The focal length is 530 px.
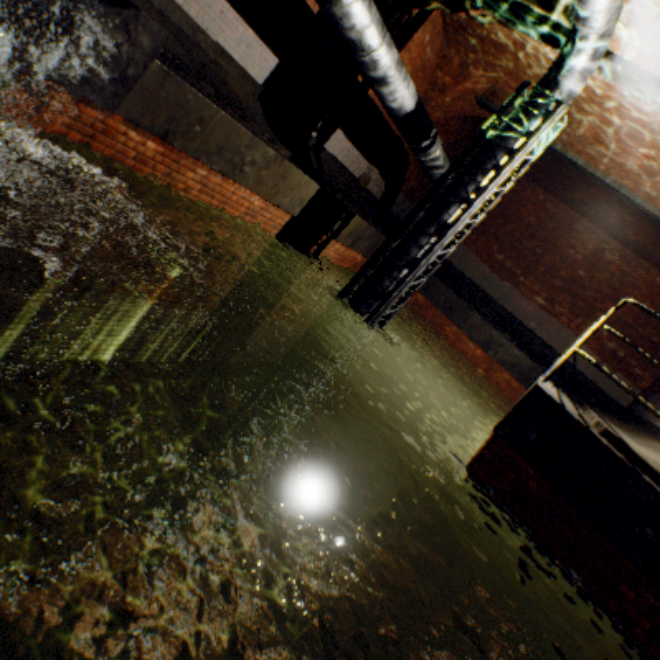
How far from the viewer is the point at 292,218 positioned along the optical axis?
9249 millimetres

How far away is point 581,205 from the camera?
16.3 meters

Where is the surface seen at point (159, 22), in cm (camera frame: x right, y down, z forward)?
(-233, -421, 670)

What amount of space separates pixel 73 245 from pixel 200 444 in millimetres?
4882

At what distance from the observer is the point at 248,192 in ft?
25.5

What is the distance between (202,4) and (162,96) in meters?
3.12

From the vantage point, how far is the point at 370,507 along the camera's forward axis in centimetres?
1222

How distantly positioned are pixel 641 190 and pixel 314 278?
759 centimetres

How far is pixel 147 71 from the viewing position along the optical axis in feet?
16.6

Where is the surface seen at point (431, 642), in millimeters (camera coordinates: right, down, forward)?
(1074, 3288, 6106)

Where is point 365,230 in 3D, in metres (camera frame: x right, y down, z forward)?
(0.78, -2.29, 11.65)

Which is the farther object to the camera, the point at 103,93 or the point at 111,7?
the point at 103,93

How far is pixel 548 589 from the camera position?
5699mm

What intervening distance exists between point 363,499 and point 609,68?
9780 millimetres

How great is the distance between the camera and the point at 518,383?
15296 millimetres

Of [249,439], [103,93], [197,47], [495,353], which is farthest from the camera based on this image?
[495,353]

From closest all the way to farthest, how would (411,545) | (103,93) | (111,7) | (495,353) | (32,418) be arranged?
(111,7)
(103,93)
(411,545)
(32,418)
(495,353)

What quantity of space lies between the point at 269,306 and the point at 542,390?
6600 millimetres

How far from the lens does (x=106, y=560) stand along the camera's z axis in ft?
22.3

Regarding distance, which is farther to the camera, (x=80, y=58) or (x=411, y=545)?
(x=411, y=545)

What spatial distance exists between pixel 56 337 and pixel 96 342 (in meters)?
0.75

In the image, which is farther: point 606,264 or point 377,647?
point 606,264

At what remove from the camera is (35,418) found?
708 centimetres
